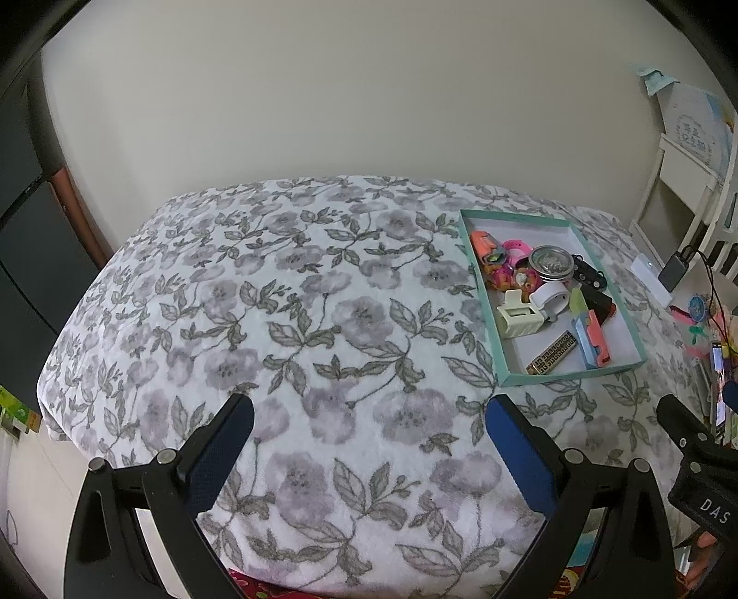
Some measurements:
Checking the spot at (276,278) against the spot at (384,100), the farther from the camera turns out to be the spot at (384,100).
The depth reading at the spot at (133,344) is 33.2 centimeters.
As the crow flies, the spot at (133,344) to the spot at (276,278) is 26.5 centimeters.
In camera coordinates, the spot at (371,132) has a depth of 51.9 centimeters.
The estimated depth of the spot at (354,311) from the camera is 34.5 centimeters.
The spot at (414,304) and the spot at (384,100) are 44.6 centimeters apart.
